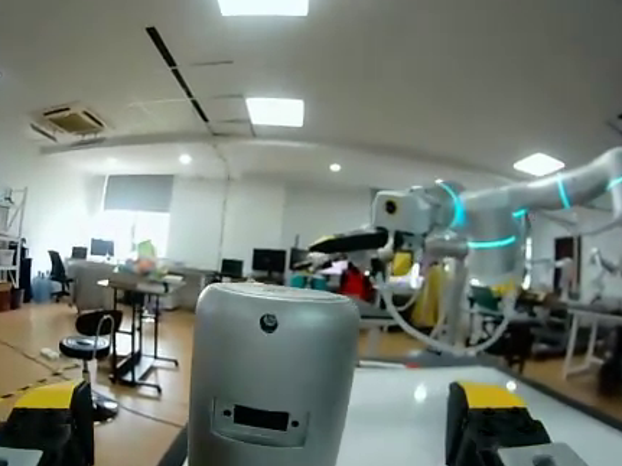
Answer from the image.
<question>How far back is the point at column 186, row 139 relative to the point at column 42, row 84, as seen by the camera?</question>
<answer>6.0 ft.</answer>
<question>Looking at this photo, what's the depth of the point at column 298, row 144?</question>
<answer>12.9 ft.</answer>
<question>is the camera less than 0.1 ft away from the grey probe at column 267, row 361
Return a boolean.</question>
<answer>False</answer>
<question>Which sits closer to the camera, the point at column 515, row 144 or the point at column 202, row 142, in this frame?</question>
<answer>The point at column 515, row 144.</answer>
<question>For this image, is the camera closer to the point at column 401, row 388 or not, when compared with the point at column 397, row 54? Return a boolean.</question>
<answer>True</answer>
